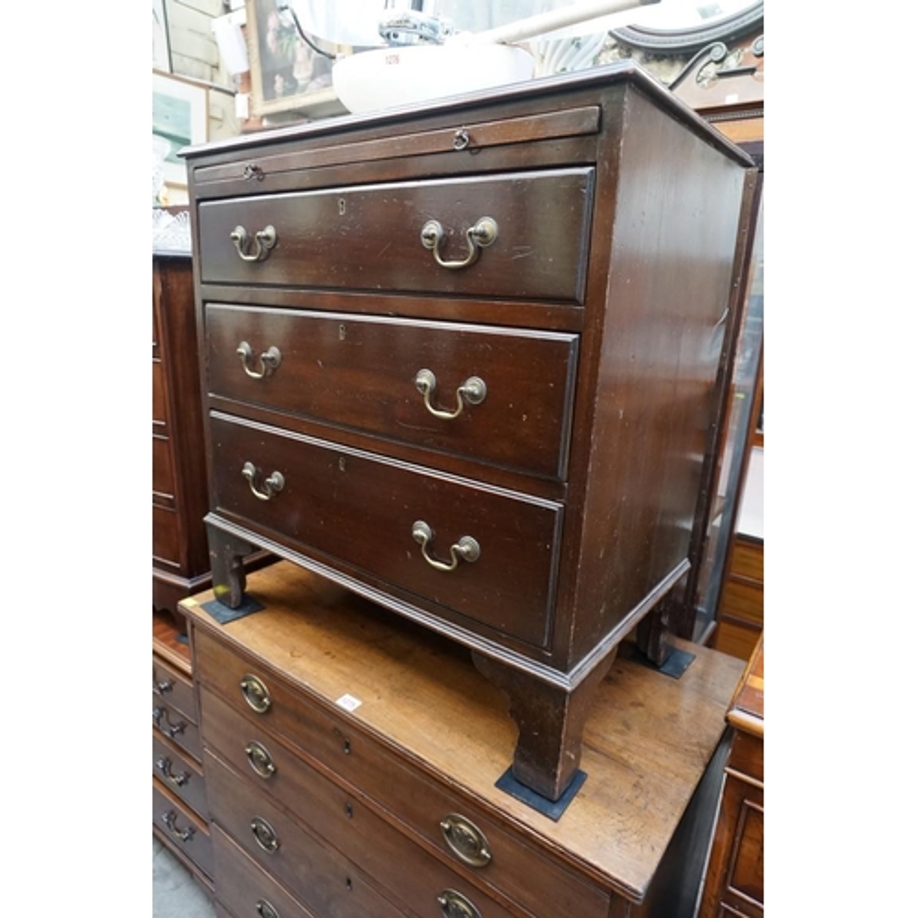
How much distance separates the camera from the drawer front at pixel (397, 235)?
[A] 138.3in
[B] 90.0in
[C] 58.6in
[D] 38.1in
[D]

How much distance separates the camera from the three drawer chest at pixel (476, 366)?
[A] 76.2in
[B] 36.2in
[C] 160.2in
[B]

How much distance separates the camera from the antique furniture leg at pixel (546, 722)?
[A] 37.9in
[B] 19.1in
[A]

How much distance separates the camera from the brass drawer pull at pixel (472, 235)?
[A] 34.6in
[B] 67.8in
[A]

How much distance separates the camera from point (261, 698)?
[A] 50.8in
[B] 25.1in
[A]

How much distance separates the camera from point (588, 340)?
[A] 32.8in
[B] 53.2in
[A]

